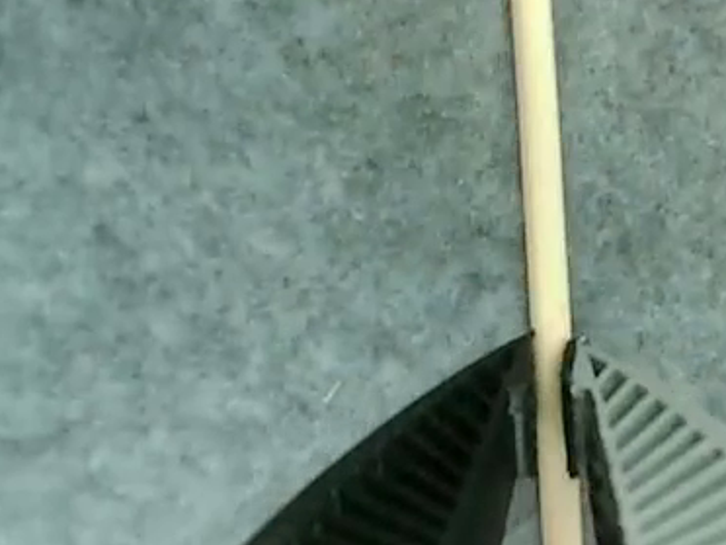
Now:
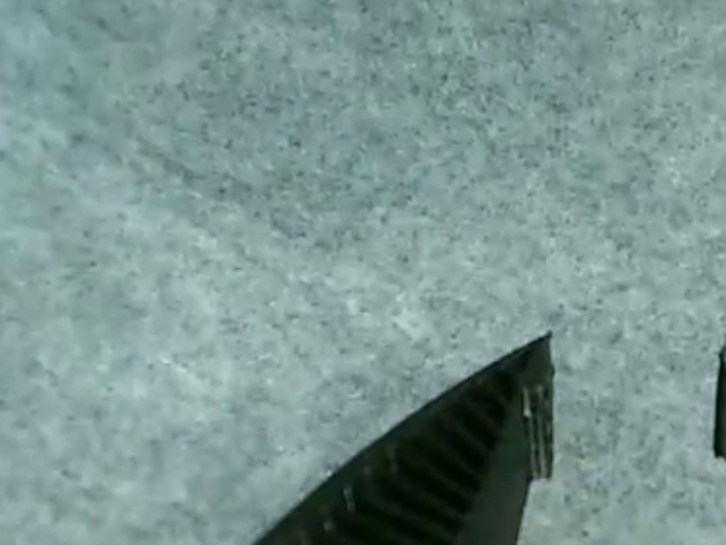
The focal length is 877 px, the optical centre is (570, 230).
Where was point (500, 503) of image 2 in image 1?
on the gripper
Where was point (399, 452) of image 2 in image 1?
on the gripper
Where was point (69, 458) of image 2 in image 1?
out of view
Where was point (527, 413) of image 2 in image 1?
on the gripper
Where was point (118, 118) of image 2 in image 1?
out of view
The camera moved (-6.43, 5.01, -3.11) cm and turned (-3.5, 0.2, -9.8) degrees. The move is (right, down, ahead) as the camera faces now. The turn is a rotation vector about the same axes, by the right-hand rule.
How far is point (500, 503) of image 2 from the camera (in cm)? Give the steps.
Match in image 1: it moves with the camera, so can't triangulate
Depth ≈ 10.9 cm
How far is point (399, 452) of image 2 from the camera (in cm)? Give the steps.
Match in image 1: it moves with the camera, so can't triangulate
Depth ≈ 10.3 cm
